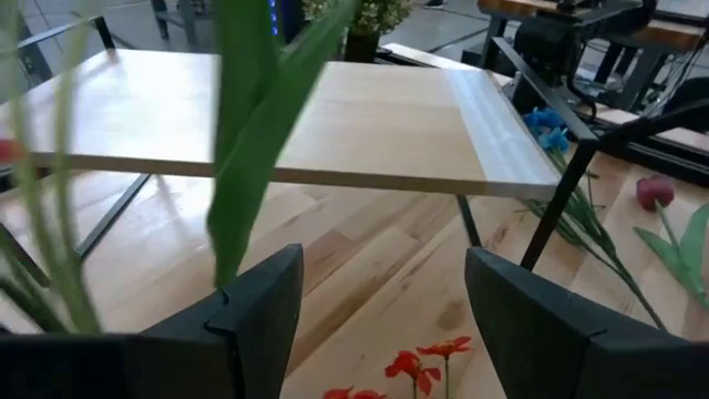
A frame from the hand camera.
Q: Sweeping across the picture rightward, which of the orange bloom @ (407, 365) or the broad green leaf @ (692, 239) gets touched first?
A: the orange bloom
Q: From the camera's view, would pushing the broad green leaf @ (692, 239) on its right side make it slide toward the orange bloom @ (407, 365)?
A: yes
